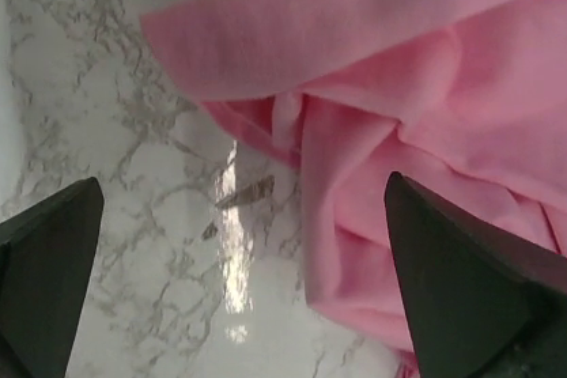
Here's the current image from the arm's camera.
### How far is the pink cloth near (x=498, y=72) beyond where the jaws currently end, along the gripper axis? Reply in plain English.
5.6cm or so.

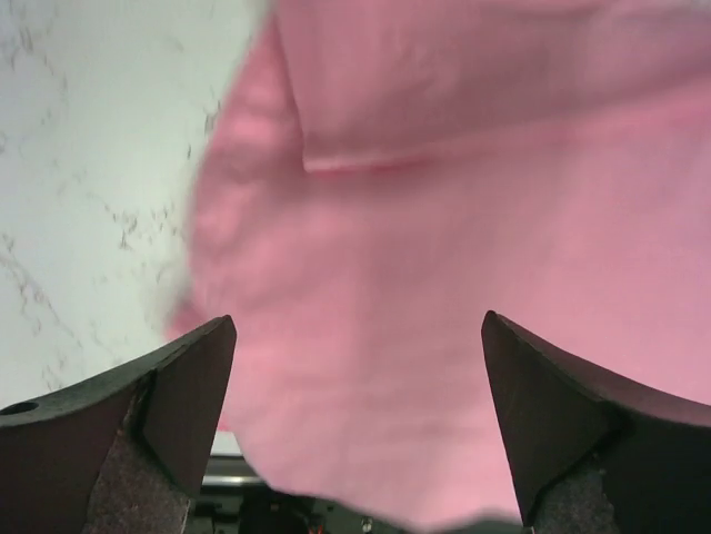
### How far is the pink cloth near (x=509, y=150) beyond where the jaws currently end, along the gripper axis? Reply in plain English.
13.9cm or so.

